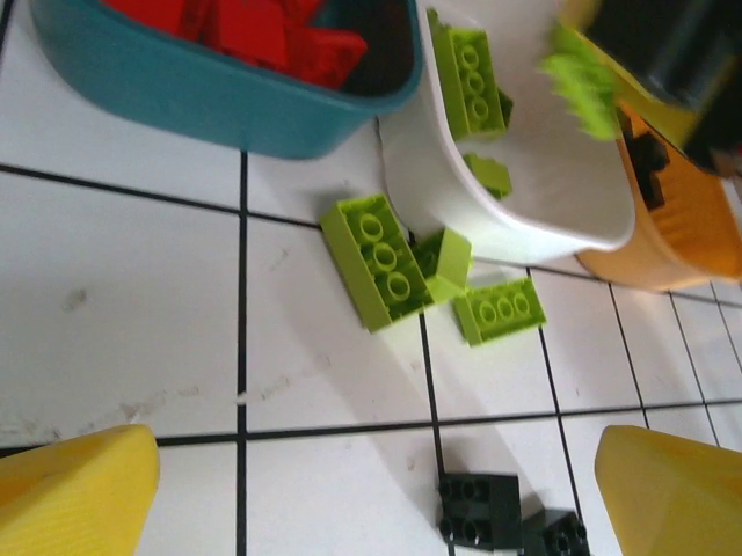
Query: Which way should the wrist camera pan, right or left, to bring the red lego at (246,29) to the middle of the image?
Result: Left
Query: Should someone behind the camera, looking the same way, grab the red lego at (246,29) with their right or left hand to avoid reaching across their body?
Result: Left
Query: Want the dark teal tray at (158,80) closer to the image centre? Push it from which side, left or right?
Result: Left
